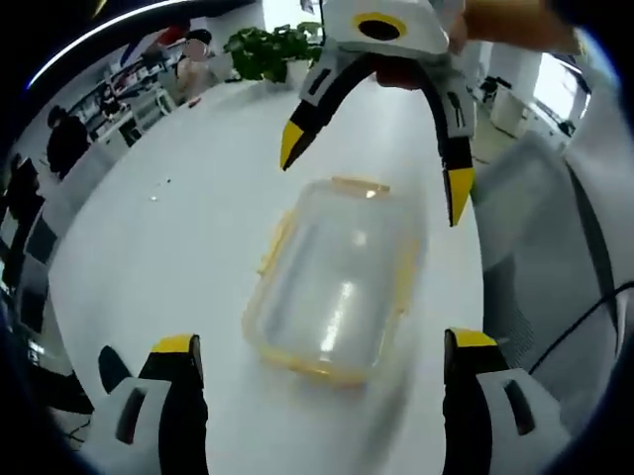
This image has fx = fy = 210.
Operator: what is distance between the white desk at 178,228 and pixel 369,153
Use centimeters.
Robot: around 35.8 cm
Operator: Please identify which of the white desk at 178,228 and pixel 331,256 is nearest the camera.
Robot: pixel 331,256
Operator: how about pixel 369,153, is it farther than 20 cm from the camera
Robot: yes
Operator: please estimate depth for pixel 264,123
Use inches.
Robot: around 18.1 in
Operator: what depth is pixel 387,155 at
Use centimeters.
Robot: around 35.7 cm
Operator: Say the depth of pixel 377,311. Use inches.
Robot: around 8.2 in
